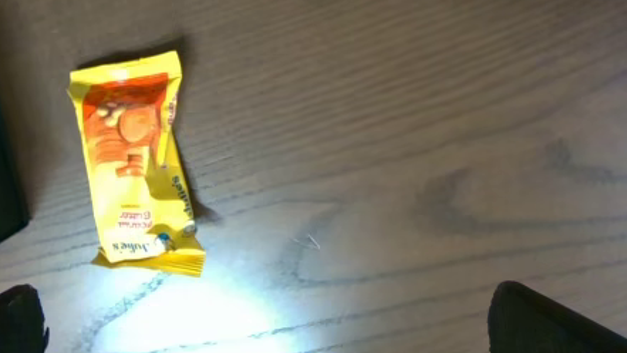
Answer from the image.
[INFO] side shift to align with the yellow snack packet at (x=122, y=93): Left 7.3 cm.
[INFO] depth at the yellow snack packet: 24.5 cm.
